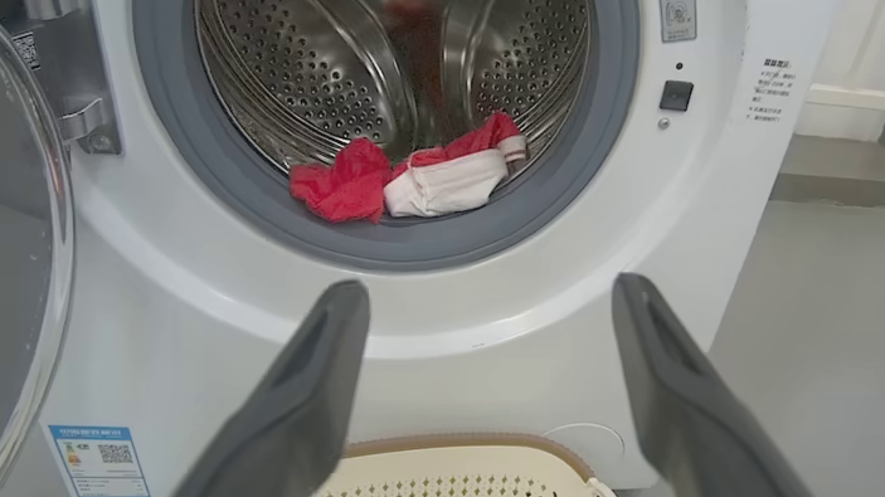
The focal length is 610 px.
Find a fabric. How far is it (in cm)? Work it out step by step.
Pixel: (339, 190)
Opposite edges: (290, 179), (389, 179)
Span in pixels = 389 - 290 = 99 px
True span ≈ 8.1 cm
Depth = focal length × true span / span in pixels = 610 × 8.1 / 99 = 49.9 cm
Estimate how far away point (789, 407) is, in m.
0.814
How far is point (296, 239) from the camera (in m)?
0.464
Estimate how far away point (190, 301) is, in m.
0.457
